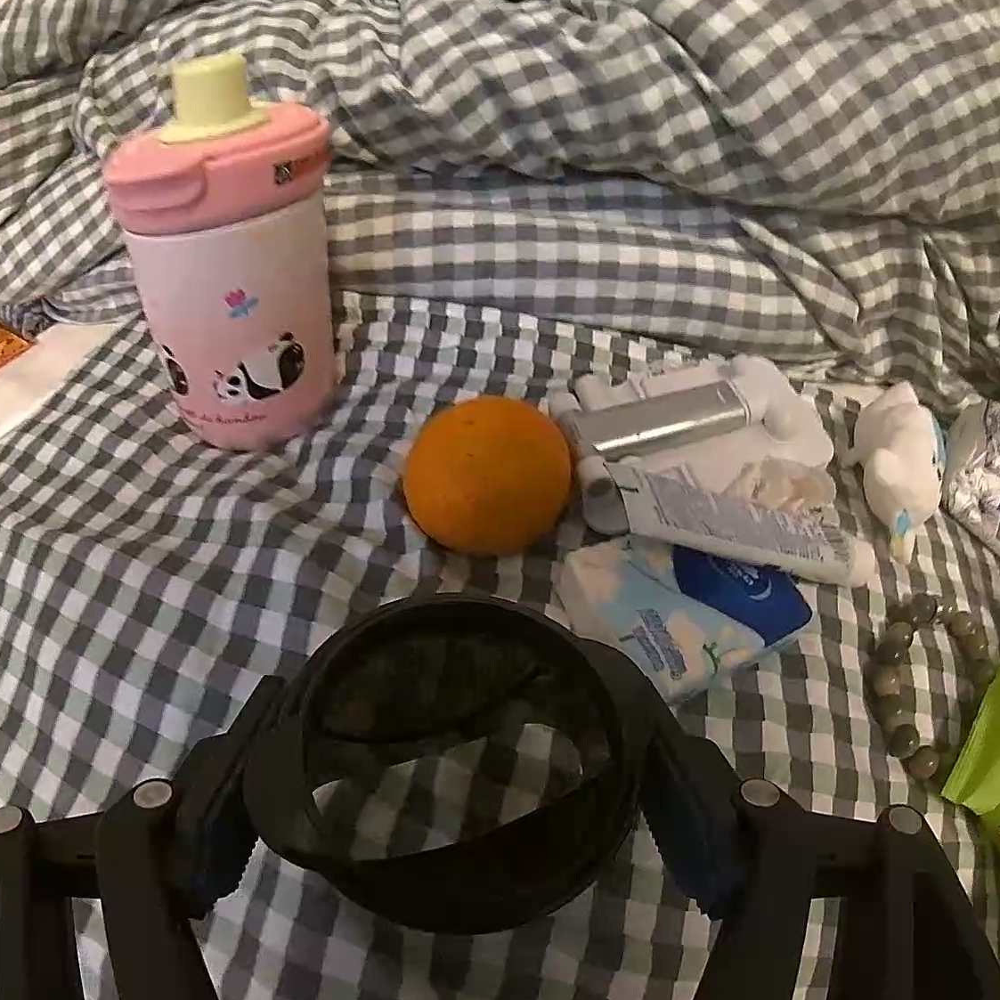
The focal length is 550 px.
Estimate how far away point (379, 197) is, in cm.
23.6
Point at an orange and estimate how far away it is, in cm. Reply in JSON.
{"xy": [486, 482], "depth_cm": 16.6}
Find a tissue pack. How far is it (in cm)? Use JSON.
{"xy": [689, 614], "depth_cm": 14.5}
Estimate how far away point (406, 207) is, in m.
0.234
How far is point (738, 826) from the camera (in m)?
0.065
